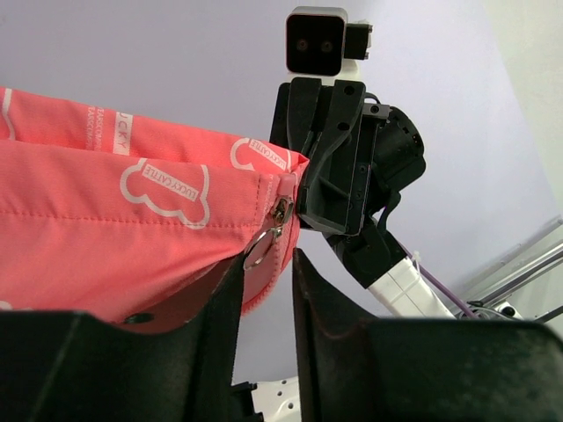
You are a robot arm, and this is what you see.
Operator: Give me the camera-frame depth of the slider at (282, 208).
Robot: ~0.148 m
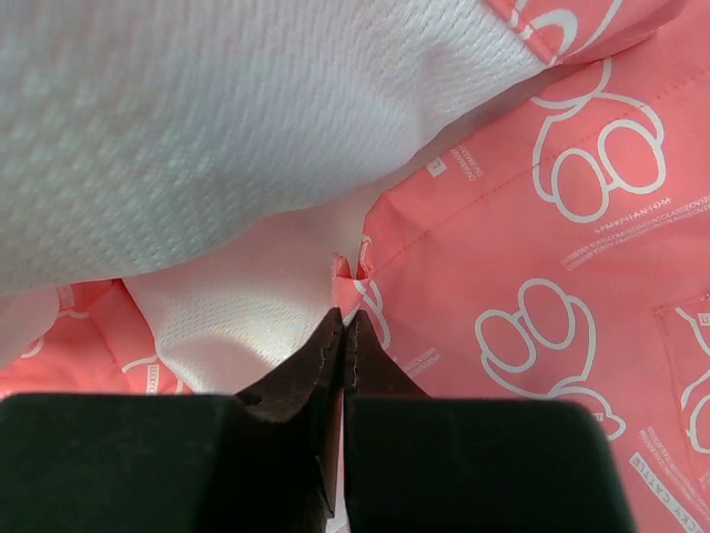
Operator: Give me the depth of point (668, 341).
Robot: ~0.153 m
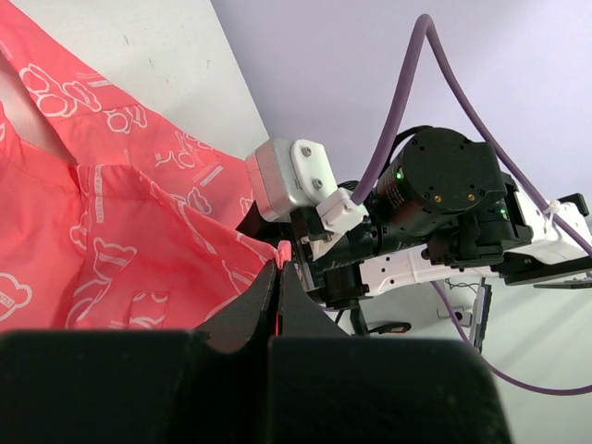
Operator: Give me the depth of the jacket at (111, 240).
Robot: ~0.273 m
